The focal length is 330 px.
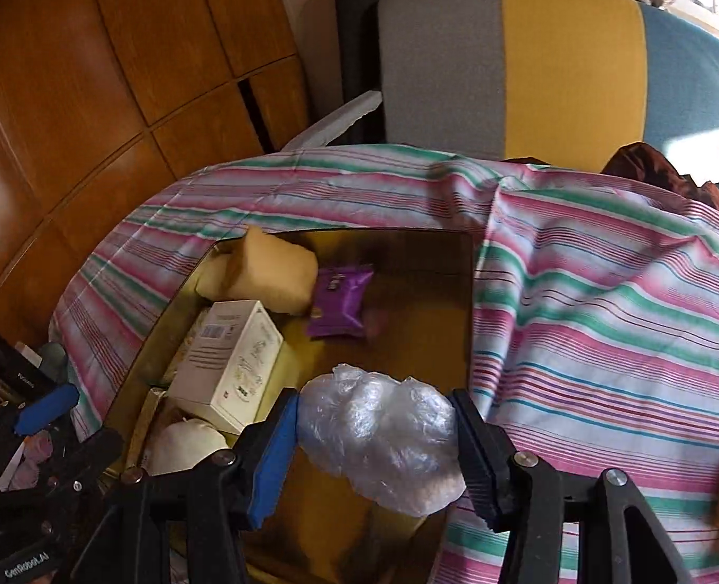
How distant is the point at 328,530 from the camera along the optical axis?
0.556ft

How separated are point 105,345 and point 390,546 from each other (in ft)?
1.453

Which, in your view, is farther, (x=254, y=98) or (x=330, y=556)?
(x=254, y=98)

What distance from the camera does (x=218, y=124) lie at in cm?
93.5

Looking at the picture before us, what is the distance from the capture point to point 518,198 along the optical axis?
33.4cm

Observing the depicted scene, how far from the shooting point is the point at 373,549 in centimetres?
15.6

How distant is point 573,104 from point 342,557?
940 millimetres

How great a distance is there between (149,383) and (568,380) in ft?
1.175

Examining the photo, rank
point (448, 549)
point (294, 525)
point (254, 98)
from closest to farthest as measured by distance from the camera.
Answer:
1. point (448, 549)
2. point (294, 525)
3. point (254, 98)

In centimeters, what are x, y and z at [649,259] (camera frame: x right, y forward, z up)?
(29.6, 23.4, 3.9)

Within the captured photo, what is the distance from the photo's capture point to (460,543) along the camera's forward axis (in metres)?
0.141

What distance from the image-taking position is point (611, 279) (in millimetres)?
237

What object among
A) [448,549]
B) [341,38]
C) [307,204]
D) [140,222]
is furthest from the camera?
[341,38]

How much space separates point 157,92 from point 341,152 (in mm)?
730

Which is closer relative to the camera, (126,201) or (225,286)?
(225,286)

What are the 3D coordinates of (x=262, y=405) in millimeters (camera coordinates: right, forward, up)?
(-79, 243, -90)

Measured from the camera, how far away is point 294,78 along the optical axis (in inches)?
44.42

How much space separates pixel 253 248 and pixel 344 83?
3.208 feet

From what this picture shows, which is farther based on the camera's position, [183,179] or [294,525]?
[183,179]

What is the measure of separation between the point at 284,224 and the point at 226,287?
16.8cm

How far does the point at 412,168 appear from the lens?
435 mm

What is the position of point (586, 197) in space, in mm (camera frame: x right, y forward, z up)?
(250, 286, 110)

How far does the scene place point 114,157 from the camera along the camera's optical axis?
661 mm
